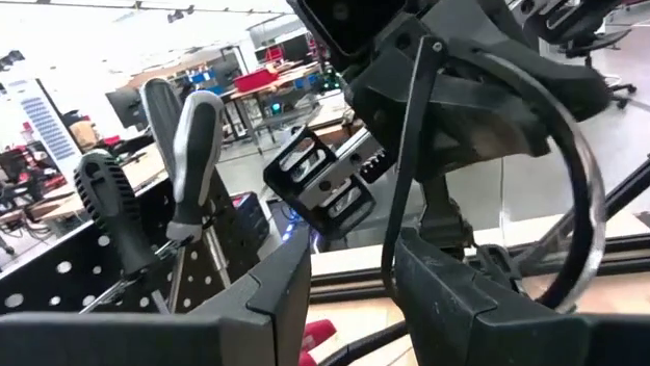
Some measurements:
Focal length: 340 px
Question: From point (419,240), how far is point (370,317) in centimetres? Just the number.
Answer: 59

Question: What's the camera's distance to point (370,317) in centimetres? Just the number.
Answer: 63

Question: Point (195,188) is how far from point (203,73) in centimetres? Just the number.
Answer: 492

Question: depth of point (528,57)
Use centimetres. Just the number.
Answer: 10

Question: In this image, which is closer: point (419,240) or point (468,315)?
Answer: point (468,315)

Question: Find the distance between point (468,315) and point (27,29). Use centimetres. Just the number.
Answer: 554

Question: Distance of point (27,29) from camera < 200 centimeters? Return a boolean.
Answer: False

